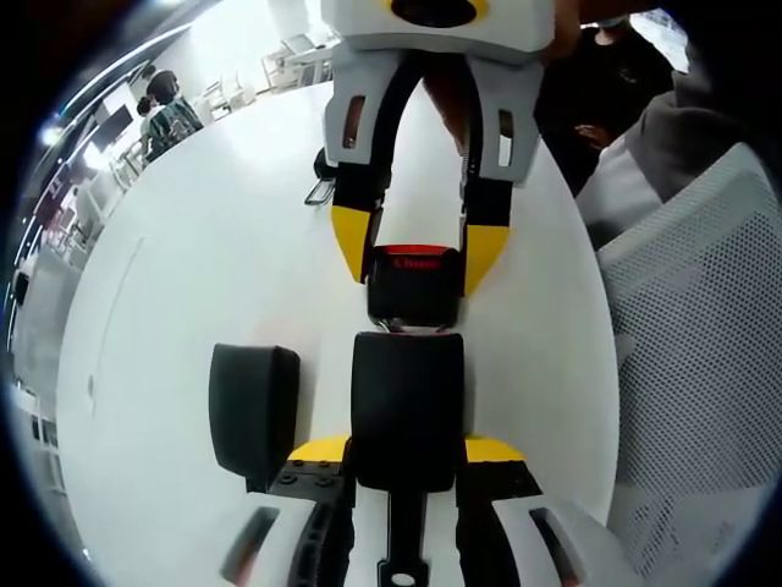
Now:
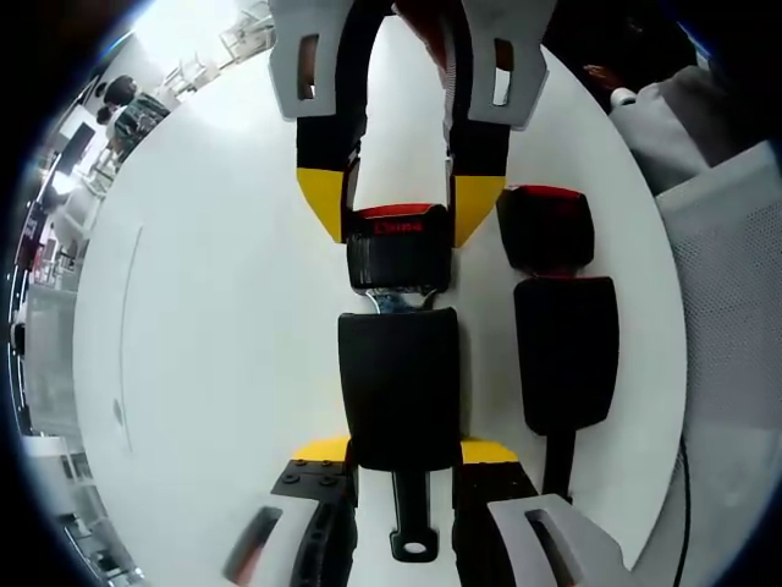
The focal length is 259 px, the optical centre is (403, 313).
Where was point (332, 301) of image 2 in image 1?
[237, 328]
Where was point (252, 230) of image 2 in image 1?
[205, 263]
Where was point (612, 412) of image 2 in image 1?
hidden
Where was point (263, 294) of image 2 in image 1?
[199, 314]
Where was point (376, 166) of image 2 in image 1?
[298, 223]
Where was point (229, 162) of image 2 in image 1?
[209, 201]
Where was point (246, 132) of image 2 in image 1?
[228, 177]
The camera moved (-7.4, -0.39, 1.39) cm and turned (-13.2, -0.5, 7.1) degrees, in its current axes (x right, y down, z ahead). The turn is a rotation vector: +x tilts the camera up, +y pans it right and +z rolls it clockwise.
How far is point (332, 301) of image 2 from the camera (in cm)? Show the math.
In image 1: (237, 328)
Lens distortion: too large to triangulate
Depth ≈ 13.8 cm
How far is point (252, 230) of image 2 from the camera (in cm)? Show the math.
In image 1: (205, 263)
Lens distortion: too large to triangulate
Depth ≈ 15.2 cm
